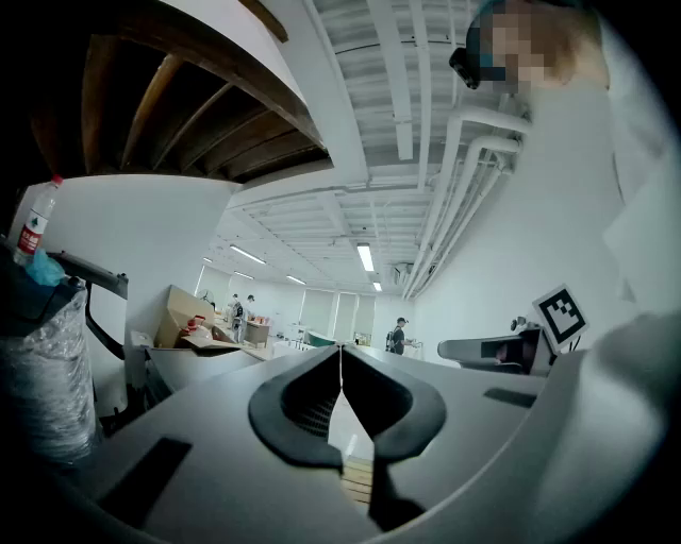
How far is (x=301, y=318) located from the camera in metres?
5.725

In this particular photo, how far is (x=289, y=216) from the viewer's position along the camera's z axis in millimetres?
2454

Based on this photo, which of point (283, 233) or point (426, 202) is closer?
point (426, 202)

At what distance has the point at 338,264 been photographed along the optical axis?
13.929 feet

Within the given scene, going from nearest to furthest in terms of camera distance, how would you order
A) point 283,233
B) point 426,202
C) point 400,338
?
1. point 426,202
2. point 283,233
3. point 400,338

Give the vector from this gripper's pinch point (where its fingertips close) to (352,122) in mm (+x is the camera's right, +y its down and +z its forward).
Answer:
(94, -1008, 711)

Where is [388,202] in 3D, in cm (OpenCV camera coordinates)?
(62.9, -82.3, 181.8)

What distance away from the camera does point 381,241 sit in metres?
2.783

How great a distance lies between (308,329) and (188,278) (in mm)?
4814

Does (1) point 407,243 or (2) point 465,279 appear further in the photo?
(1) point 407,243

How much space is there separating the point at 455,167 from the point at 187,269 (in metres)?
2.615

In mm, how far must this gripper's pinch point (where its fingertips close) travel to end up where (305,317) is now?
5982

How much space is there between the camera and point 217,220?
1.542 m

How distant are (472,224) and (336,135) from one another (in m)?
1.850

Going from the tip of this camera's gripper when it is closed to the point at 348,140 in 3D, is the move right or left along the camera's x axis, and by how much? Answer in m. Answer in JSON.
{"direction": "right", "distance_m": 0.073}

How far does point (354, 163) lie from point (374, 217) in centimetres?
79.3

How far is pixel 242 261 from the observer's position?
4523mm

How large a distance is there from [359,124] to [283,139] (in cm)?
60.7

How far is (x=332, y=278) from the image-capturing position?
5.655 m

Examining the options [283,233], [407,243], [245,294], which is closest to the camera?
[407,243]

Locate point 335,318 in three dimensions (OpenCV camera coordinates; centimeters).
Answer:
(-4.8, 173.2, 560.4)

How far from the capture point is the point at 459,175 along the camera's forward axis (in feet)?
3.549

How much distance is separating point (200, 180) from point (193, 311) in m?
1.317

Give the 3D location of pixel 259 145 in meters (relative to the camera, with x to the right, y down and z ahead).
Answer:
(-0.561, -0.904, 0.919)

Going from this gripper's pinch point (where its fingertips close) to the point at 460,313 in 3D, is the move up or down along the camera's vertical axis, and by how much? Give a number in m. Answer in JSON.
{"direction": "down", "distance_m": 0.540}

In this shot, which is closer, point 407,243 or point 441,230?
point 441,230

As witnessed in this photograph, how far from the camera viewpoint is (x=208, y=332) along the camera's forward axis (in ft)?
3.272
